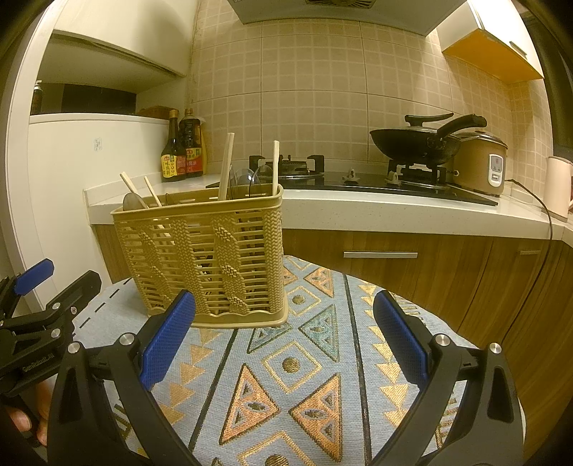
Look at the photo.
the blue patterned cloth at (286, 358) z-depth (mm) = 188
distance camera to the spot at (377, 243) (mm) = 355
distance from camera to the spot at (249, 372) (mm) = 173
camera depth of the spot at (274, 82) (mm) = 765
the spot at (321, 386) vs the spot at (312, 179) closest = spot at (321, 386)
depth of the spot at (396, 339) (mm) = 78
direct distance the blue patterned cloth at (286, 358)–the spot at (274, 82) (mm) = 948
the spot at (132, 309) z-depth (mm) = 244
